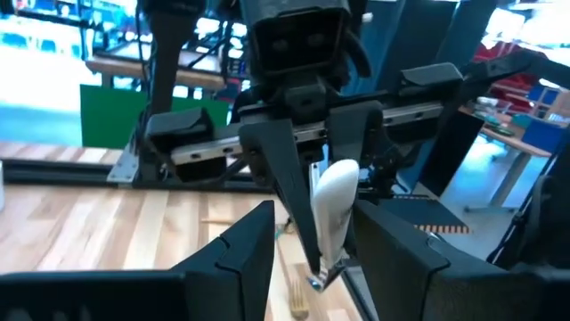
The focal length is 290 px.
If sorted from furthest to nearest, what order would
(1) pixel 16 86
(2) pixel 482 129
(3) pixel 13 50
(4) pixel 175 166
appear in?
(3) pixel 13 50 → (1) pixel 16 86 → (2) pixel 482 129 → (4) pixel 175 166

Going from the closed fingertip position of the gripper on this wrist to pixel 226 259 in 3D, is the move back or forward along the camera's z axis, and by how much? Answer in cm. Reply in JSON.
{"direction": "back", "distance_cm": 4.7}

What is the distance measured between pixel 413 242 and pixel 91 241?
21.91 inches

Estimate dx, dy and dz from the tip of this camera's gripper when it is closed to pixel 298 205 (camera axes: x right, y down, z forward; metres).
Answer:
(-0.005, 0.001, 0.031)

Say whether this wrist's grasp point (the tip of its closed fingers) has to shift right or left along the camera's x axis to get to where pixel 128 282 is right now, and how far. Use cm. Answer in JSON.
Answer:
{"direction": "left", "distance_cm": 2.9}

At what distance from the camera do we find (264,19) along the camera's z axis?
0.13 m

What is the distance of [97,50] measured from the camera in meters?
1.81

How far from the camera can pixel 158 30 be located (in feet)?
1.45

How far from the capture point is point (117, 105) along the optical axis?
1.69 meters

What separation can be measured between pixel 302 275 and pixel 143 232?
29.7cm

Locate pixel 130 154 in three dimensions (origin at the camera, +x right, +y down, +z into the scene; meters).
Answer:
(-0.393, -0.022, 0.717)

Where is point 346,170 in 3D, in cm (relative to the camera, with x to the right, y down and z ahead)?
(1.9, 0.2, 9.5)

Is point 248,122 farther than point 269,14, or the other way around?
point 248,122

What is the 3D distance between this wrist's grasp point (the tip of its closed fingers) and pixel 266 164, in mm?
53

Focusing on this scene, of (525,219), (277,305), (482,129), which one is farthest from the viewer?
(482,129)

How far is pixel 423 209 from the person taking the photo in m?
2.56

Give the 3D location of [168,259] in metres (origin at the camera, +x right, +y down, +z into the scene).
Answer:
(-0.199, 0.159, 0.479)

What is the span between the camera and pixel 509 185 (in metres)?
2.77

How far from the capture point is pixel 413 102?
179 millimetres

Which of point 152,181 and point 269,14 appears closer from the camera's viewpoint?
point 269,14

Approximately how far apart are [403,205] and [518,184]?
135.5 cm

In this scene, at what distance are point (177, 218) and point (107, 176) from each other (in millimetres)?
202

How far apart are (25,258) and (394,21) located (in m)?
3.27

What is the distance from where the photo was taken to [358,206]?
100 mm

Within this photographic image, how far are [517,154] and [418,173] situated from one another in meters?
0.94

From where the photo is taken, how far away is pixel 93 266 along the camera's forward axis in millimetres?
438
